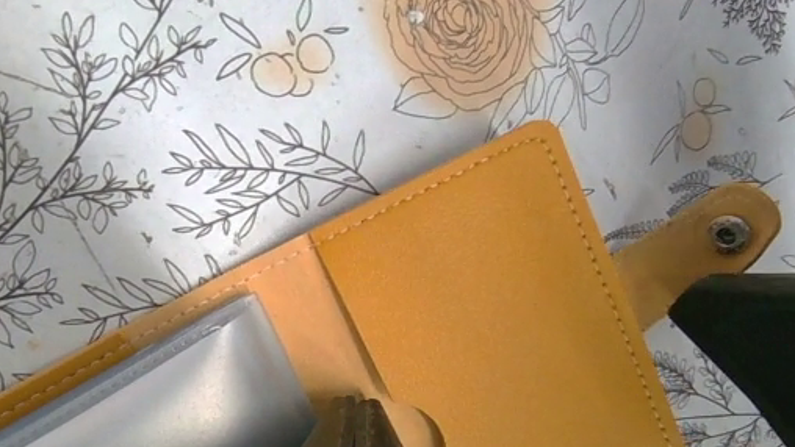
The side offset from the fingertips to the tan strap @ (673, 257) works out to 80 mm to the right.
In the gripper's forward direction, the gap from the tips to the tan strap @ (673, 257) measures 40 mm.
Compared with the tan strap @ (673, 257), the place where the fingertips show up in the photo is lower.
